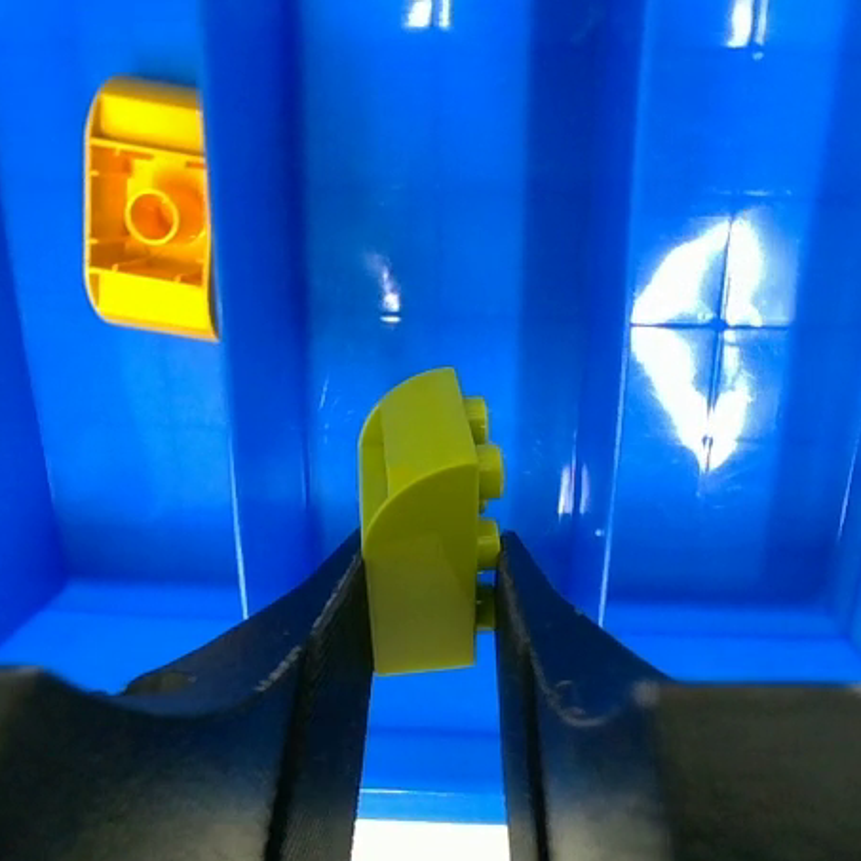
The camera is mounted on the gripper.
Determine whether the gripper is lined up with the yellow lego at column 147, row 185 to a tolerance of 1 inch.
no

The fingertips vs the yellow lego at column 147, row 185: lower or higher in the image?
The fingertips are lower in the image.

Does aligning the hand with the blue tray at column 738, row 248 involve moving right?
yes

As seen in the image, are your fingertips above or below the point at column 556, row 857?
The fingertips appear above the point at column 556, row 857 in the image.

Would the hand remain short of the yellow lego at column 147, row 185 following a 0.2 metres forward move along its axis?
no

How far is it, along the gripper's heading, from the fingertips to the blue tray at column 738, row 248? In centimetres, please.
9.0 centimetres more.

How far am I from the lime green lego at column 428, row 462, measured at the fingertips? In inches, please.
Around 1.2 inches, I'd say.

